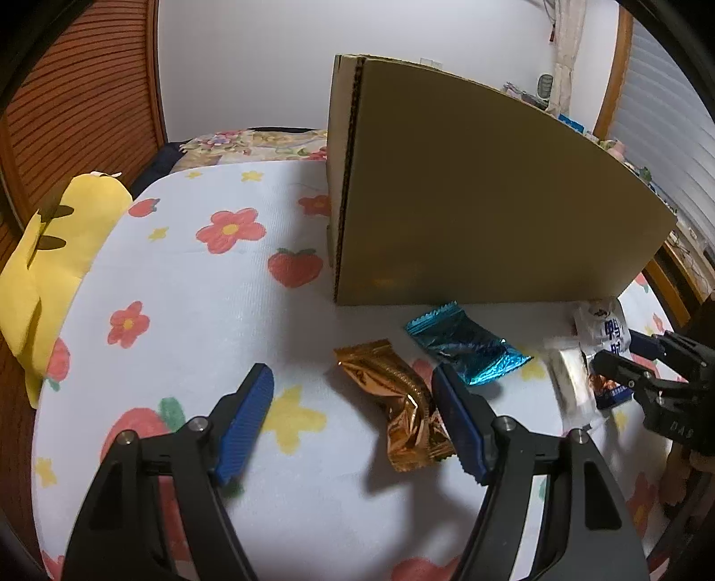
For this image, determine the depth of the point at 460,143. Answer in a sentence.
The estimated depth of the point at 460,143 from the camera is 7.9 cm.

I want to know how far the point at 416,268 is from the point at 399,508. Answer in a sentence.
The segment joining the point at 416,268 and the point at 399,508 has a length of 11.2 cm.

Is the point at 368,377 nearer the camera than the point at 347,328, or is it the reverse? Answer in a sentence.
Looking at the point at 368,377 and the point at 347,328, what sits nearer the lens is the point at 368,377.

Give me the direct distance from the point at 420,201 to the point at 330,531. Answer in a sentence.
The distance from the point at 420,201 to the point at 330,531 is 13.6 cm.

How far off is the point at 399,508 from whoever took this picture? Answer in a sentence.
In camera coordinates, the point at 399,508 has a depth of 8.8 cm.

Roughly how far is the point at 368,377 from the point at 347,328 in the actual scene? Answer in a sentence.
The 3D distance between the point at 368,377 and the point at 347,328 comes to 3.9 cm.

Need to know the nearer one: the point at 416,268 or the point at 330,531. Answer in a sentence.
Checking the point at 416,268 against the point at 330,531, the one with less depth is the point at 330,531.

What's the z-distance of the point at 420,201 from the camera? Answer in a sentence.
Seen from the camera, the point at 420,201 lies at a depth of 10.0 cm.

